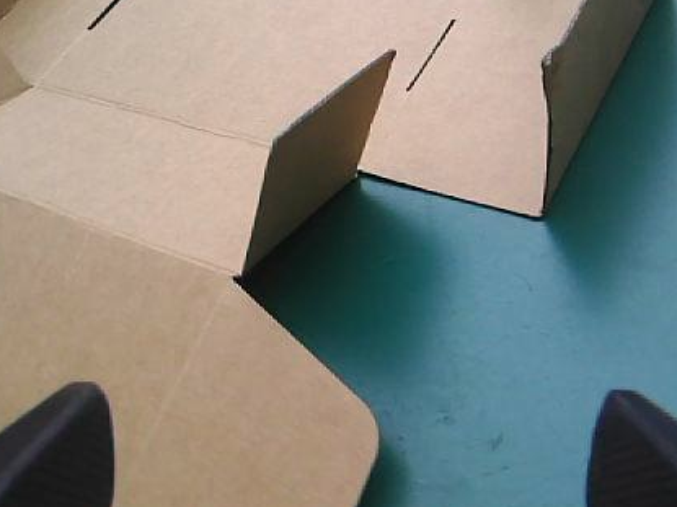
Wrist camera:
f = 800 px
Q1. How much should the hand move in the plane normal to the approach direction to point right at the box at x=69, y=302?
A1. left by 5.5 inches, down by 4.1 inches

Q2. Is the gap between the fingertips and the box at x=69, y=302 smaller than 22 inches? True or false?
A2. true

